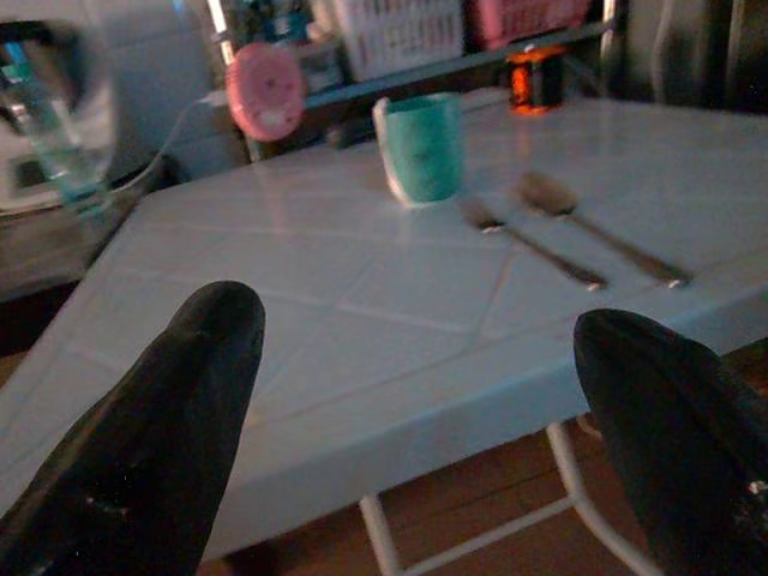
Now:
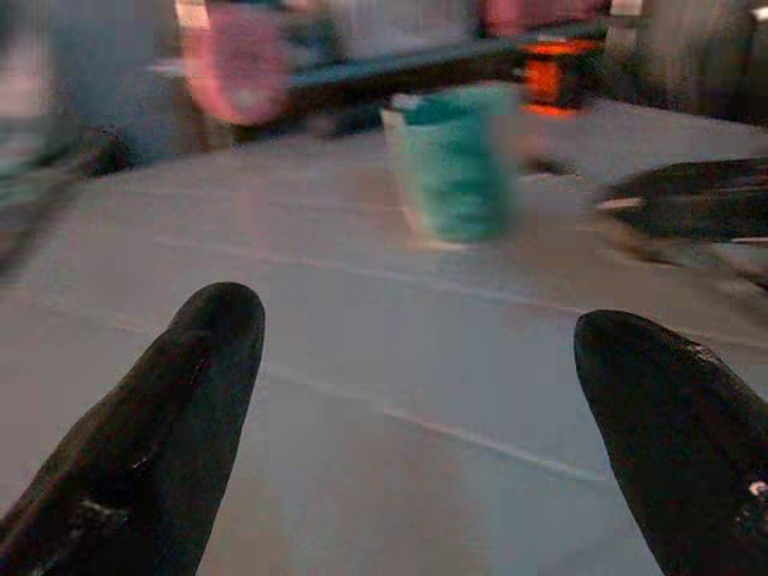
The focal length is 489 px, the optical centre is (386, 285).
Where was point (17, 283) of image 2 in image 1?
[105, 263]
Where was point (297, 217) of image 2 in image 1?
[309, 204]
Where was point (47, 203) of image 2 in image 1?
[121, 212]
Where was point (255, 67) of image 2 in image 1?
[280, 93]
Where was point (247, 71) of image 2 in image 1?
[274, 96]
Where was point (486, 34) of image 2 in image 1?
[481, 48]
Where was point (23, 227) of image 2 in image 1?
[105, 229]
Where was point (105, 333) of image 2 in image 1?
[168, 283]
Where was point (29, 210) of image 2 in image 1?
[108, 217]
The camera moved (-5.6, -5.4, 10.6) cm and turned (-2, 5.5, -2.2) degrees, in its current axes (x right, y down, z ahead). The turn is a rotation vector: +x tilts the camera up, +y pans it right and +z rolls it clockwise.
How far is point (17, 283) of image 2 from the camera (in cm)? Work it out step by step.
Same point in image 1: (105, 263)
Lens distortion: small
Corrected for the turn = (105, 263) rotated by (2, -5.5, 2.2) degrees = (39, 231)
Parallax in y = 231 - 283 = -52 px
Pixels from centre = 231 - 285 = -54 px
Depth = (focal length * move down - pixels from centre * move ahead) / parallax = (489 * (-5.4) - (-54) * 10.6) / (-52) = (-2640.6 - (-572.4)) / (-52) = -2068.2 / (-52) = 39.8 cm
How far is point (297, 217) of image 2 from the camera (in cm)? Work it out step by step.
Same point in image 1: (309, 204)
Lens distortion: small
Corrected for the turn = (309, 204) rotated by (2, -5.5, 2.2) degrees = (263, 181)
Parallax in y = 181 - 217 = -36 px
Pixels from centre = 181 - 285 = -104 px
Depth = (focal length * move down - pixels from centre * move ahead) / parallax = (489 * (-5.4) - (-104) * 10.6) / (-36) = (-2640.6 - (-1102.4)) / (-36) = -1538.2 / (-36) = 42.7 cm
